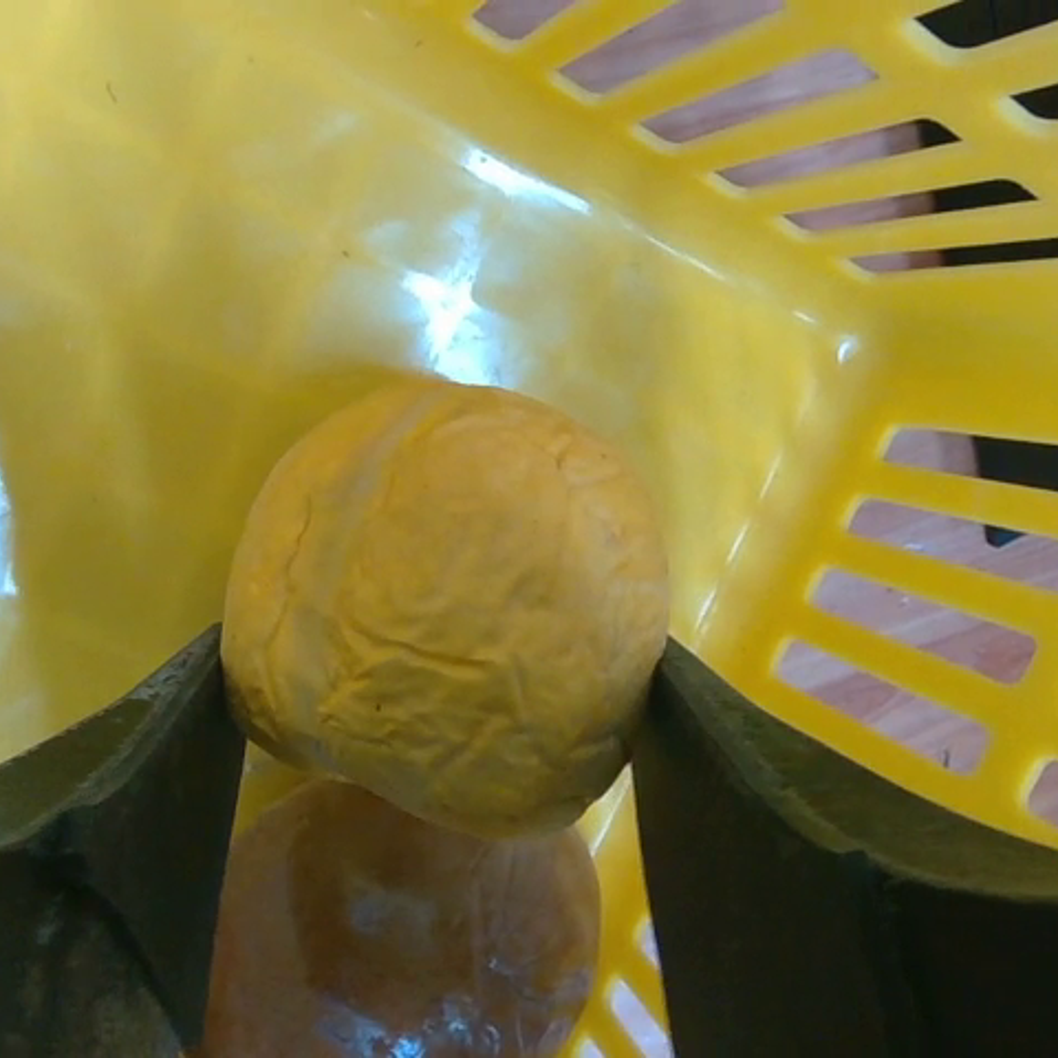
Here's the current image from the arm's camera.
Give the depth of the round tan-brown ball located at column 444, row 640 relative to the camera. 11.0 cm
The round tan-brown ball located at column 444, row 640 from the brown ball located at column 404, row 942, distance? 6.5 cm
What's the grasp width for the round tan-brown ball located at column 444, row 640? 5.4 cm
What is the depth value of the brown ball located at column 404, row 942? 14.9 cm
